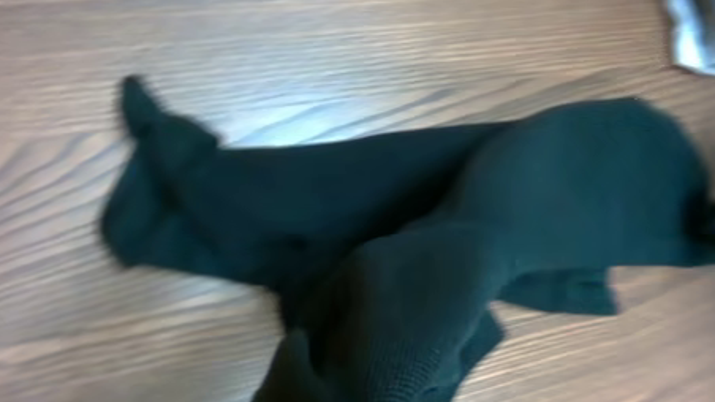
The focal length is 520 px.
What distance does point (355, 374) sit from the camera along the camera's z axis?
8.8cm

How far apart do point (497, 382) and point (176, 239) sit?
0.856 ft

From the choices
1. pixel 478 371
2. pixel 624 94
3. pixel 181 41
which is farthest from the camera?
pixel 624 94

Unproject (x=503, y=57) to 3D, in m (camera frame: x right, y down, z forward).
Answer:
(0.122, -0.120, 0.431)

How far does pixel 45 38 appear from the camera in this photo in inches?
13.30

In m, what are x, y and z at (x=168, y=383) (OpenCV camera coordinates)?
(-0.123, 0.119, 0.331)

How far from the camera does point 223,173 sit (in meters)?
0.35

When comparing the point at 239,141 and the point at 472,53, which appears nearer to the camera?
the point at 239,141

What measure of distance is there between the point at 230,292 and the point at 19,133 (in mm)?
166

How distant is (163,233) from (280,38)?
0.16 meters

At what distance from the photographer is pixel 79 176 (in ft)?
1.09

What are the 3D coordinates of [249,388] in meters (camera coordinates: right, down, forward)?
(-0.073, 0.127, 0.344)

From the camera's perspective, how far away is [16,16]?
1.099 feet

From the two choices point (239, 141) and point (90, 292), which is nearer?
point (90, 292)

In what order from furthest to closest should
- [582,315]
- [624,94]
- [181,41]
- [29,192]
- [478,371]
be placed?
[624,94], [582,315], [478,371], [181,41], [29,192]

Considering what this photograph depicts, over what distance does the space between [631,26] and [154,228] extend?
0.45 meters

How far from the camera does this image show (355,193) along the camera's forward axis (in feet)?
1.21

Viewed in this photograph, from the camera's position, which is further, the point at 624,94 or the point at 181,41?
the point at 624,94

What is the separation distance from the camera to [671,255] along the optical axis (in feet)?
1.46

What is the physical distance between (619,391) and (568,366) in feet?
0.18

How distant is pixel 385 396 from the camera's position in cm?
7.9

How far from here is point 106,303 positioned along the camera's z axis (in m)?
0.33

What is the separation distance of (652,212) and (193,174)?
371mm
